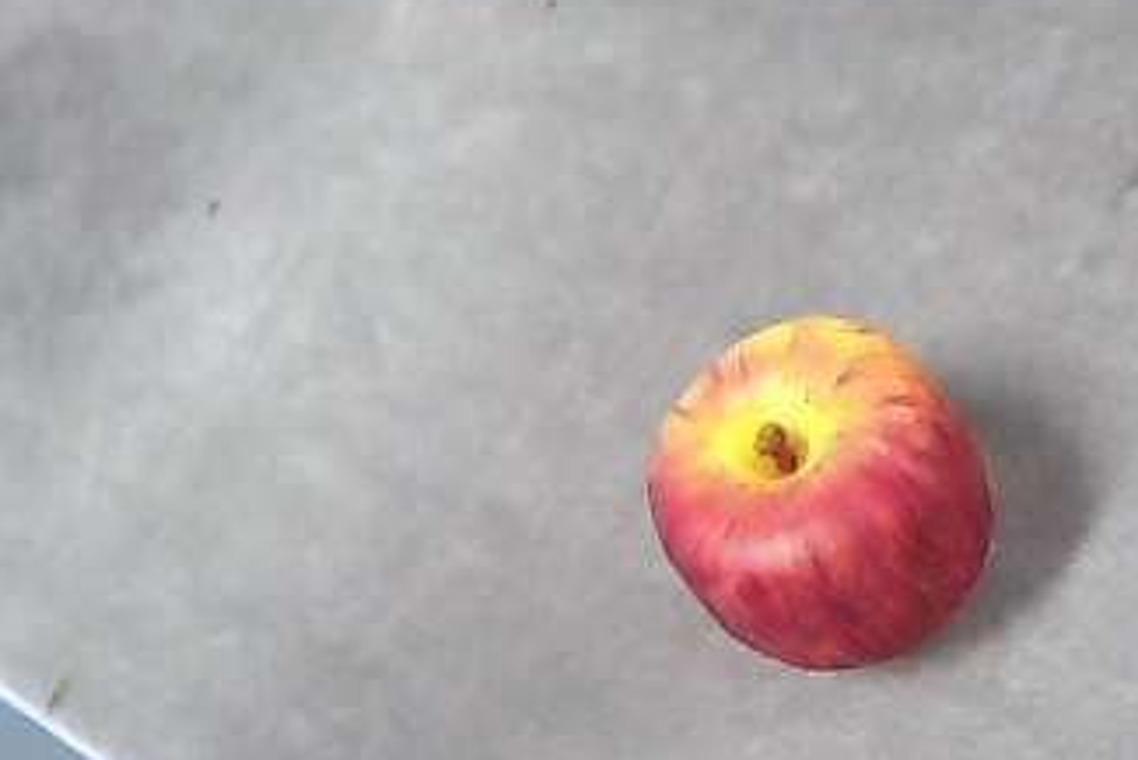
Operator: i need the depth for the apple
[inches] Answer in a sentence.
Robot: The apple sits 12.4 in from the camera.
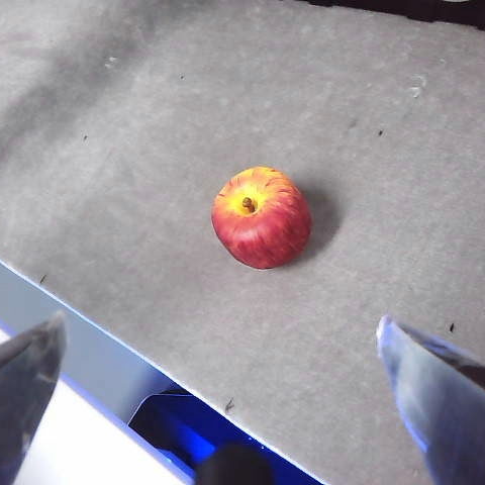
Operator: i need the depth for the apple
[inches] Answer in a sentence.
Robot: The apple sits 12.2 in from the camera.
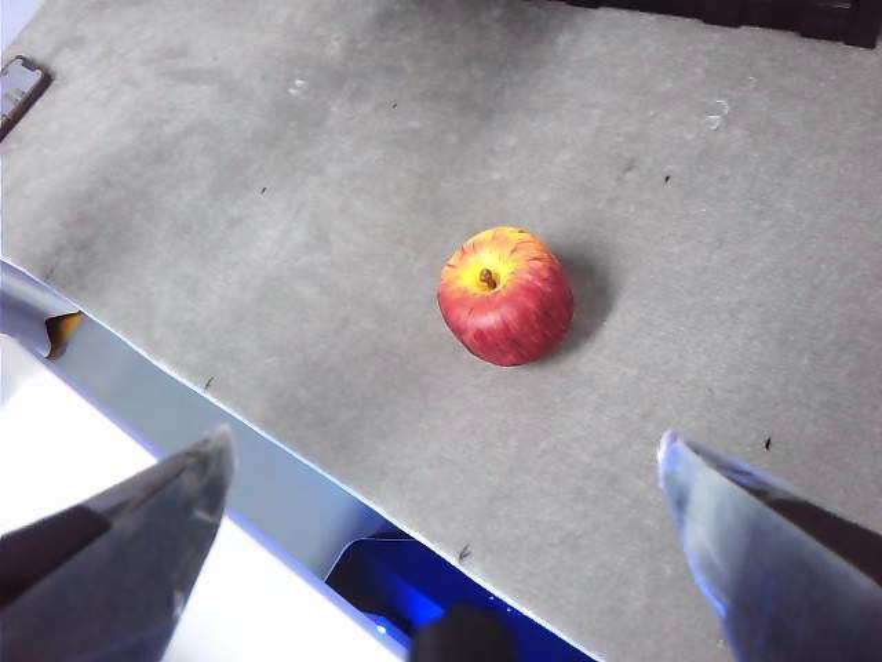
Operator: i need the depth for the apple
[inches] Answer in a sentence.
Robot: The apple sits 12.4 in from the camera.
